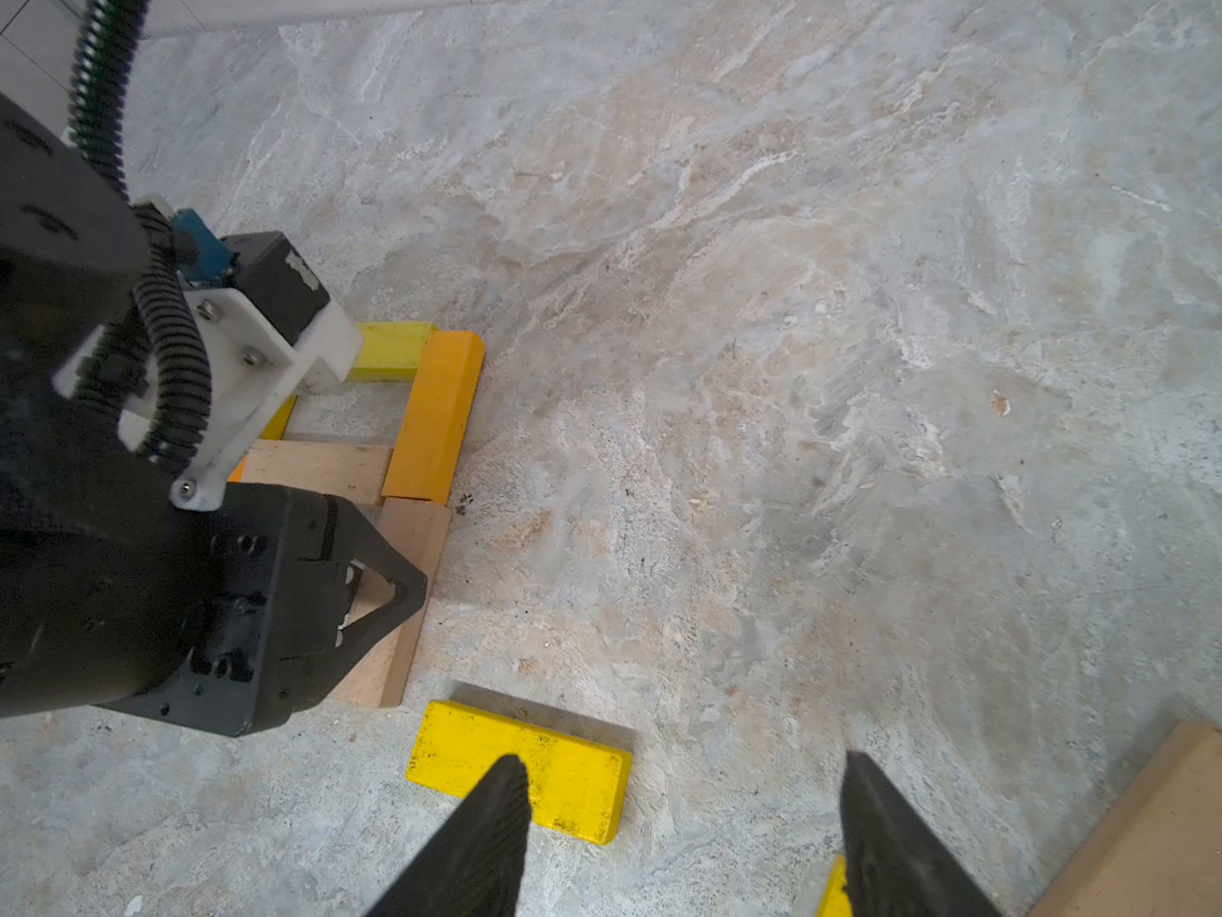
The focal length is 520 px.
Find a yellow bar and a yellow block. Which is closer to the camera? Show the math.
Yellow bar: at (388, 358), depth ≈ 30.4 cm
Yellow block: at (575, 772), depth ≈ 21.1 cm
Depths: 21.1 < 30.4
Closer to the camera: yellow block
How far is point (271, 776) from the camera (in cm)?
25.0
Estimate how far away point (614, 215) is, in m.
0.325
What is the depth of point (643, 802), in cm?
21.5
